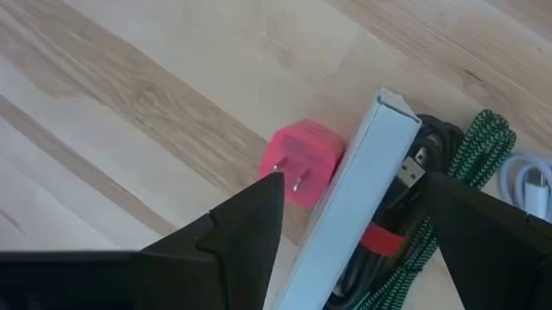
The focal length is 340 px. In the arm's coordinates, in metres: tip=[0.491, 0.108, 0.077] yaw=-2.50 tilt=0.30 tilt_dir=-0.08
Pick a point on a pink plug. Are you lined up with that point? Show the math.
Pink plug: pixel (301, 160)
Spot straight below the gripper: (357, 184)
Gap right in the picture ≈ -0.033 m
Gap up in the picture ≈ -0.005 m (as if seen from straight overhead; perspective puts the point's pixel above the landing spot)
Picture right, in the arm's axes = (cos(yaw), sin(yaw)) = (cos(-2.50), sin(-2.50)) = (-0.801, -0.598)
Picture up, in the arm's axes = (-sin(yaw), cos(yaw)) = (0.598, -0.801)
Move = gap right × picture right + gap up × picture up = -0.033 × (-0.801, -0.598) + (-0.005) × (0.598, -0.801) = (0.023, 0.024) m
New position = tip + move = (0.491, 0.108) + (0.023, 0.024) = (0.514, 0.132) m
Length of the move = √(0.023² + 0.024²) = 0.033 m
Lined up (within 0.02 m)? 0.033 ≥ 0.02, so no
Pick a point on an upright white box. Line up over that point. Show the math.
Upright white box: pixel (350, 201)
Spot straight below the gripper: (357, 184)
Gap right in the picture ≈ -0.003 m
Gap up in the picture ≈ -0.005 m
Picture right, in the arm's axes = (cos(yaw), sin(yaw)) = (cos(-2.50), sin(-2.50)) = (-0.801, -0.598)
Picture up, in the arm's axes = (-sin(yaw), cos(yaw)) = (0.598, -0.801)
Move = gap right × picture right + gap up × picture up = -0.003 × (-0.801, -0.598) + (-0.005) × (0.598, -0.801) = (-0.001, 0.006) m
New position = tip + move = (0.491, 0.108) + (-0.001, 0.006) = (0.490, 0.114) m
Length of the move = √((-0.001)² + 0.006²) = 0.006 m
Lined up before the move (within 0.02 m)? 0.006 < 0.02, so yes
